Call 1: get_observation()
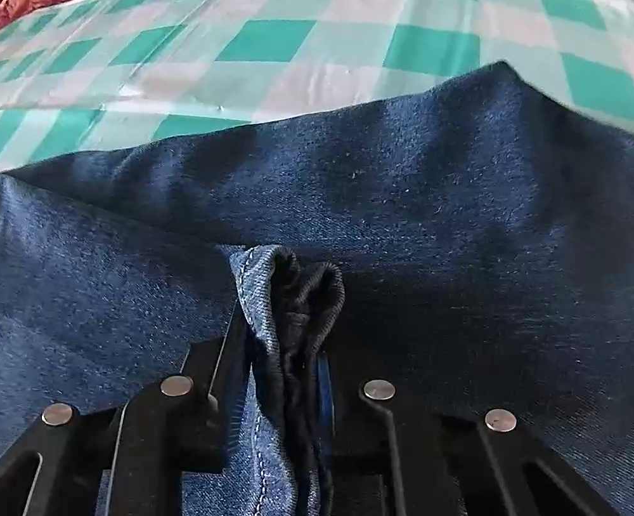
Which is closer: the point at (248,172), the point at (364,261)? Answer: the point at (364,261)
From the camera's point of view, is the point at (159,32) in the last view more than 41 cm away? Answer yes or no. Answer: no
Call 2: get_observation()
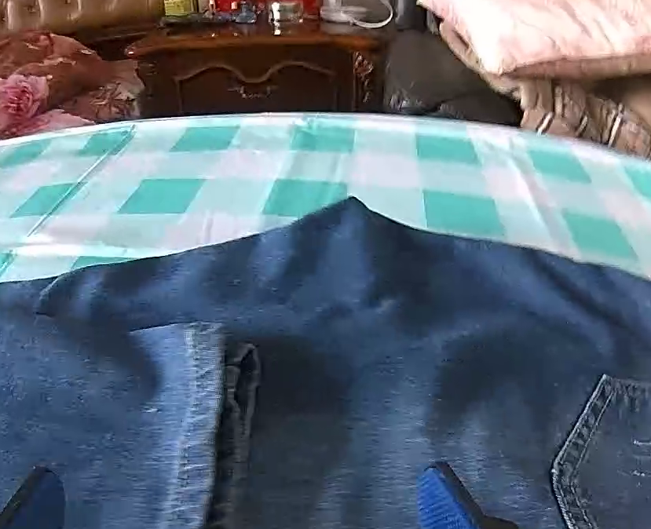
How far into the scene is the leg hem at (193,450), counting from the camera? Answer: 16.3 cm
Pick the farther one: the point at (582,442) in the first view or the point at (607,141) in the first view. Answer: the point at (607,141) in the first view
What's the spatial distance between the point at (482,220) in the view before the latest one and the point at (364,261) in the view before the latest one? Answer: 4.2 cm
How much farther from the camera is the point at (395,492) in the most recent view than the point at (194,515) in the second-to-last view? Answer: 6.2 cm
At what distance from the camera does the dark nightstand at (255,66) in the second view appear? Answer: 101.9 cm
